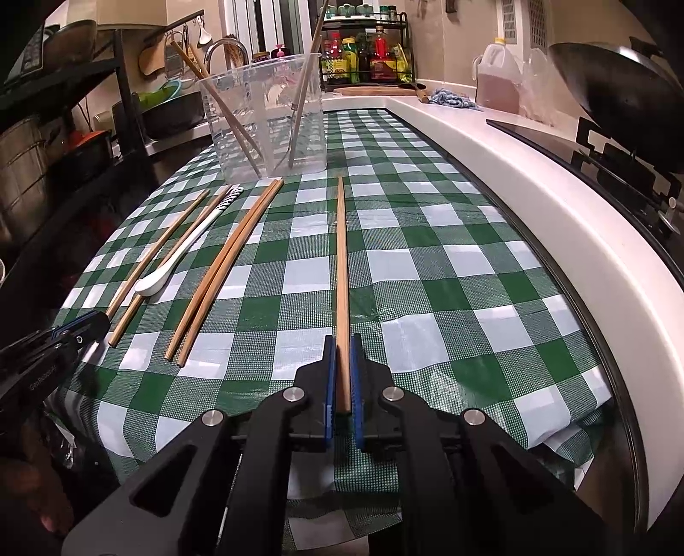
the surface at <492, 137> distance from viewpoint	24.6 cm
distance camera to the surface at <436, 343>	12.7 cm
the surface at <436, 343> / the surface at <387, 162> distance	26.4 cm
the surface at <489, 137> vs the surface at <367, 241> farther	the surface at <489, 137>
